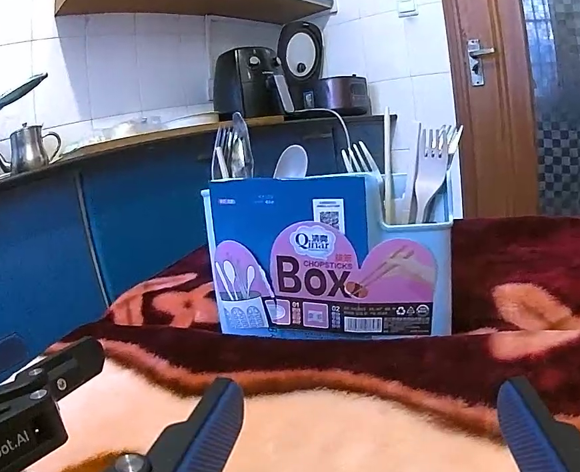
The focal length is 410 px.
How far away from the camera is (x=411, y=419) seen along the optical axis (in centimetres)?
17.9

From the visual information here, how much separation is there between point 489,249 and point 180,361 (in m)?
0.326

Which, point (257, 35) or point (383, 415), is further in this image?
point (257, 35)

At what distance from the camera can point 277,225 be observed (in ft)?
0.903

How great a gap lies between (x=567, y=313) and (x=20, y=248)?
803 millimetres

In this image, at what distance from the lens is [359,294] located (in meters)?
0.266

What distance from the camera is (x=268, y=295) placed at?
292 millimetres

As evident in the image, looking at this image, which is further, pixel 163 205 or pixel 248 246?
pixel 163 205

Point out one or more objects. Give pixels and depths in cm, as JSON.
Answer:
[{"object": "spoon", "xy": [291, 162], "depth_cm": 33.3}, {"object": "pale blue utensil holder", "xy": [331, 266], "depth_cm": 26.7}, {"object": "blanket-covered table", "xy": [388, 466], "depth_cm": 15.3}]

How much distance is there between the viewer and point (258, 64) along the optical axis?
1.282 meters

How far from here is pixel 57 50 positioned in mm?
1058

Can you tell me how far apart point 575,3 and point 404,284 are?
1409mm

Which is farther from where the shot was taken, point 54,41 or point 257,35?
point 257,35

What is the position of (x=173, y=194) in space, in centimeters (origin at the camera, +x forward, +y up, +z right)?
(88.2, 9.3, -26.0)

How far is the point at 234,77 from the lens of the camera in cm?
128.1

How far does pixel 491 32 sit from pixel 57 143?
1456mm

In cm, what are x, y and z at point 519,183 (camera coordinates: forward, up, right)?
(129.5, 20.7, 81.3)

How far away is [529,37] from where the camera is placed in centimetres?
112.9
